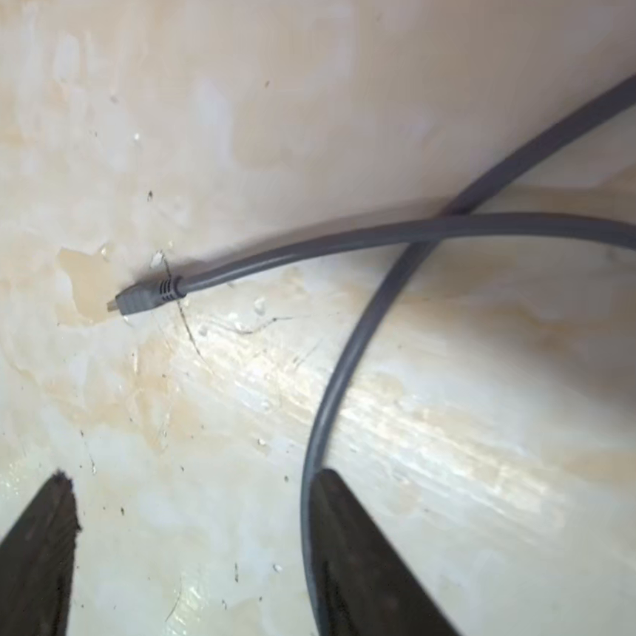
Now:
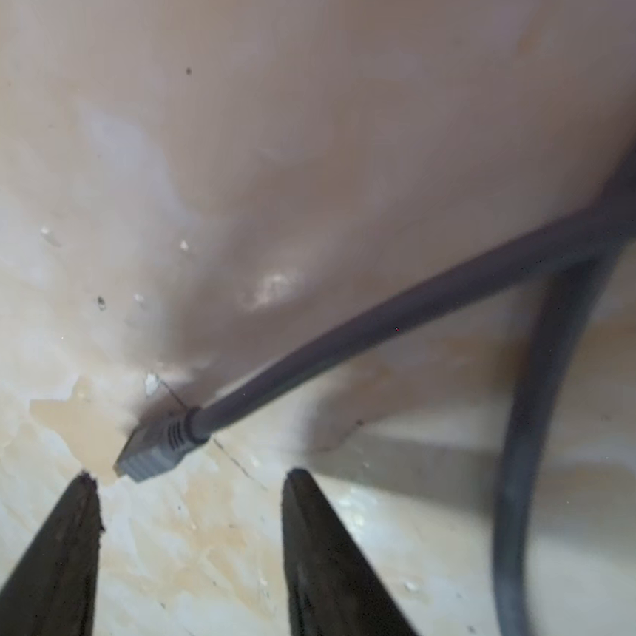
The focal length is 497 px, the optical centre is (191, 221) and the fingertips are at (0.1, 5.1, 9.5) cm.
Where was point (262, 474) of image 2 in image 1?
[202, 342]
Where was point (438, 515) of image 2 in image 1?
[294, 389]
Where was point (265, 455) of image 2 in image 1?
[210, 328]
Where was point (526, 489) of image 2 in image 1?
[347, 378]
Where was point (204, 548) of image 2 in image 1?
[136, 389]
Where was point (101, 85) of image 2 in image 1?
[215, 70]
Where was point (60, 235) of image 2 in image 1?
[144, 143]
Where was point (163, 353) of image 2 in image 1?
[175, 240]
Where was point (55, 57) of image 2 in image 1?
[196, 43]
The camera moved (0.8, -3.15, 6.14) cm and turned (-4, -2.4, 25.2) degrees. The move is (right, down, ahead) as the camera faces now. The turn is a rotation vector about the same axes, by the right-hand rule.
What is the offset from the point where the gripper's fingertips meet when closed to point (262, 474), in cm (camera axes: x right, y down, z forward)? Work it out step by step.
Same point in image 1: (202, 342)
Lens distortion: small
With the camera's turn undone = (202, 342) rotated by (4, 2.4, -25.2) degrees = (264, 287)
Disparity in y = 287 - 474 = -187 px
Pixels from centre = 287 - 221 = 66 px
Depth = (focal length × move down - pixels from centre × move ahead) / disparity = (497 × (-3.15) - 66 × 6.14) / (-187) = (-1565.55 - 405.24) / (-187) = -1970.79 / (-187) = 10.5 cm
Right of the camera ≈ 1.5 cm
Down from the camera ≈ 5.0 cm
From the fingertips = (right, down, depth) - fingertips = (1.5, 5.0, 10.5) - (0.1, 5.1, 9.5) = (1.4, -0.1, 1.0) cm
If I closed now, would that point be between the fingertips? maybe
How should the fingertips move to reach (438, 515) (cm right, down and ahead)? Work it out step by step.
Same point in image 1: (294, 389)
Lens distortion: small
With the camera's turn undone = (294, 389) rotated by (4, 2.4, -25.2) degrees = (368, 291)
Disparity in y = 291 - 515 = -224 px
Pixels from centre = 291 - 221 = 70 px
Depth = (focal length × move down - pixels from centre × move ahead) / disparity = (497 × (-3.15) - 70 × 6.14) / (-224) = (-1565.55 - 429.8) / (-224) = -1995.35 / (-224) = 8.9 cm
Right of the camera ≈ 4.4 cm
Down from the camera ≈ 4.9 cm
From the fingertips = (right, down, depth) - fingertips = (4.4, 4.9, 8.9) - (0.1, 5.1, 9.5) = (4.3, -0.2, -0.6) cm
If I closed now, would that point be between the fingertips? maybe
